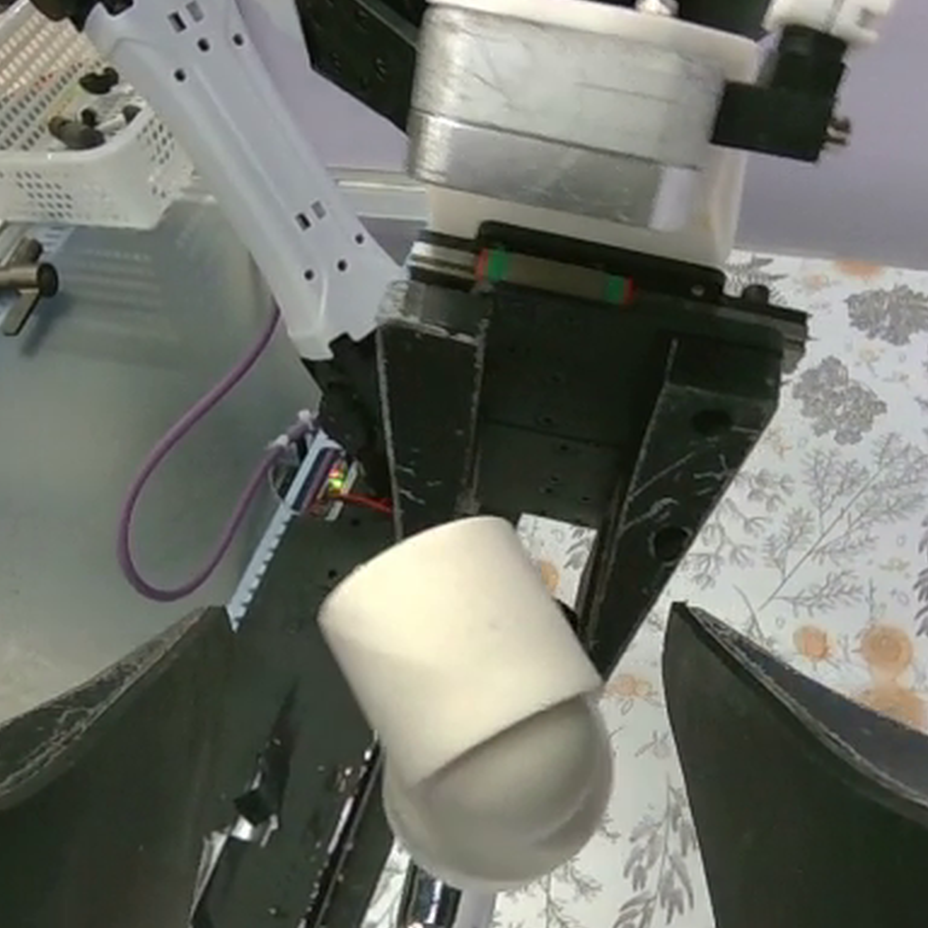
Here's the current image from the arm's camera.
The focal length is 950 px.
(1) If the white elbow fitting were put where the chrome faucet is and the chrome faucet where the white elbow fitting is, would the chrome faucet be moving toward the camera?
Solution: yes
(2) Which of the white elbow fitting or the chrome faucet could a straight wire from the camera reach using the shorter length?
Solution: the white elbow fitting
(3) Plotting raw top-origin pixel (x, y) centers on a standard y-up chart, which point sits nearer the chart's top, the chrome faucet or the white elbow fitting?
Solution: the chrome faucet
